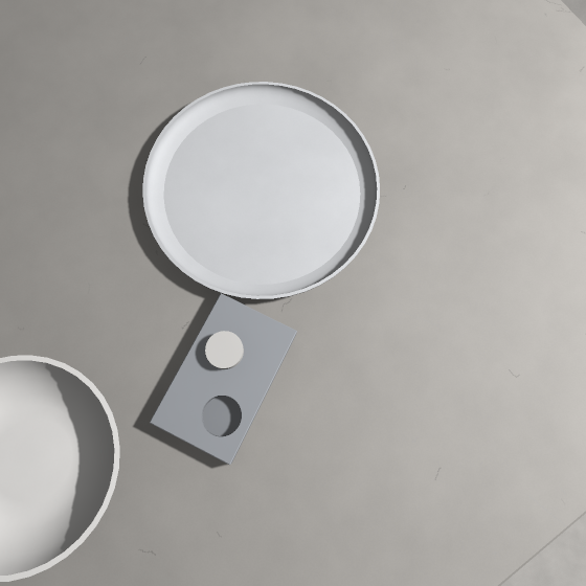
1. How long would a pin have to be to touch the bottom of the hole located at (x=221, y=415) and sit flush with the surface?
7 mm
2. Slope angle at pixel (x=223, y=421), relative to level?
0°
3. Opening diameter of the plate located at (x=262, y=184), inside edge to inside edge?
155 mm
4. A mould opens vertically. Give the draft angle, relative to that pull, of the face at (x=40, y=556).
32°
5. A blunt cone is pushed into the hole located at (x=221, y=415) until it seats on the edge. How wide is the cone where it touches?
24 mm
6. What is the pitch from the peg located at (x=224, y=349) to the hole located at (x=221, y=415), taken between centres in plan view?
39 mm
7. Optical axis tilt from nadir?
14°
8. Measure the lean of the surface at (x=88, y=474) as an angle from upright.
63°
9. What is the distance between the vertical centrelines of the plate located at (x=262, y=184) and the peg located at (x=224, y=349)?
115 mm
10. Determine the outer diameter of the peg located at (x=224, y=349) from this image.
23 mm
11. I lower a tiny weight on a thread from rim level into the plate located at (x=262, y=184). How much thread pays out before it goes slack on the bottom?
9 mm
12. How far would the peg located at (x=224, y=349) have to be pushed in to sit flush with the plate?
7 mm
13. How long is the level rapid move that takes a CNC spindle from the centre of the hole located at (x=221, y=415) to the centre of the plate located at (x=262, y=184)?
153 mm
